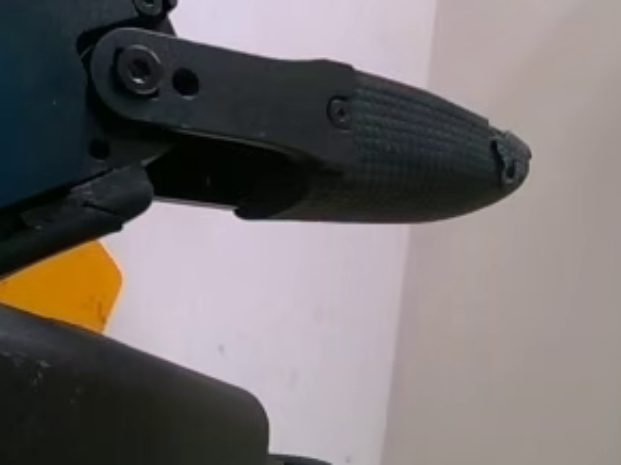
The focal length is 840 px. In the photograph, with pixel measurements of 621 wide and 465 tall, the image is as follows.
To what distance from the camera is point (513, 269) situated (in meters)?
0.767

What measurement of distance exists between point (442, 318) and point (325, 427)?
234 millimetres

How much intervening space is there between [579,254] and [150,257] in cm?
51.1

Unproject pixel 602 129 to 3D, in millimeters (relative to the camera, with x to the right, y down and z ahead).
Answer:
(256, -93, 779)

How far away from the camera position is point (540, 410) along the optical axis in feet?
2.463

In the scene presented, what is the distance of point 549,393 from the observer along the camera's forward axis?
2.467 feet

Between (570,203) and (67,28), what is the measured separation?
0.732m

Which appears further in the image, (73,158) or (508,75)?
(508,75)

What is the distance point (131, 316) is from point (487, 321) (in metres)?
0.479

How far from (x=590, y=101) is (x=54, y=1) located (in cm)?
75.5

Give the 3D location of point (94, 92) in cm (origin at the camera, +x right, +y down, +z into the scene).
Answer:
(-2.2, -1.4, 8.4)

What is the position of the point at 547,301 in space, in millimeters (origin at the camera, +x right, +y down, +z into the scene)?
(202, 59, 762)

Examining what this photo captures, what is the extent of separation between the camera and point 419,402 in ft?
2.497

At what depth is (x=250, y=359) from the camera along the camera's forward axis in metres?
0.450

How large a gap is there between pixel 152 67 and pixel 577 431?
0.724 m

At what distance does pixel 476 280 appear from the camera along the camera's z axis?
76.8 centimetres

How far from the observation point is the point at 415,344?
2.512 feet

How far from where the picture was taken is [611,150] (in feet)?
2.546

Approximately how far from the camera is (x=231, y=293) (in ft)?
1.387

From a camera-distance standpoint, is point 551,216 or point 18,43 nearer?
point 18,43
